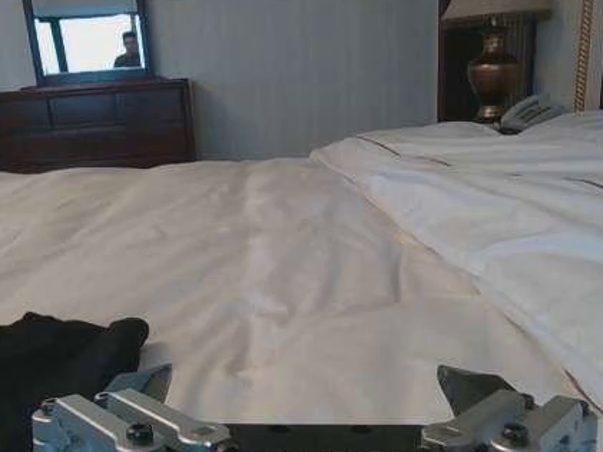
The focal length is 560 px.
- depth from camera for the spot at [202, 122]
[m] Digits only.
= 3.58
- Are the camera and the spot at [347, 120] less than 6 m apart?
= yes
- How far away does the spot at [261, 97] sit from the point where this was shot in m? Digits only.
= 3.59
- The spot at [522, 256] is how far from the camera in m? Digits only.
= 0.52
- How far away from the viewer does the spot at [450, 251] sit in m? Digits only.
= 0.66
